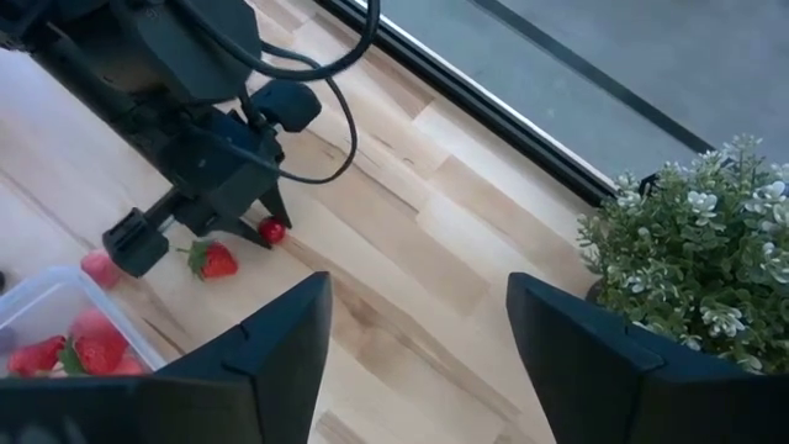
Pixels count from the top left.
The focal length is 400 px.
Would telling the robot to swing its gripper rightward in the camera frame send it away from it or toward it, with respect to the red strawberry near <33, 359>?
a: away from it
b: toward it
a: away from it
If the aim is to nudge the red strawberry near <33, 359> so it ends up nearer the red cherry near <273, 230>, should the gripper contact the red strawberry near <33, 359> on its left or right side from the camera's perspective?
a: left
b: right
a: left
